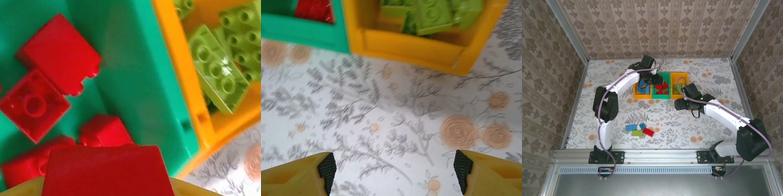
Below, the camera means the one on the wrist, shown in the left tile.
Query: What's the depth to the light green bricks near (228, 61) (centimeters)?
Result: 22.5 centimeters
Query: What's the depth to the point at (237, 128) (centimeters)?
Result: 24.1 centimeters
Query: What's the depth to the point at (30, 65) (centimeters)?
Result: 16.8 centimeters
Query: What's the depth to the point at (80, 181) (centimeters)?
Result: 7.0 centimeters
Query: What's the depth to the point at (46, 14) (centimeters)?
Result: 18.6 centimeters
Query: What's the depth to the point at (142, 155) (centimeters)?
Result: 8.2 centimeters
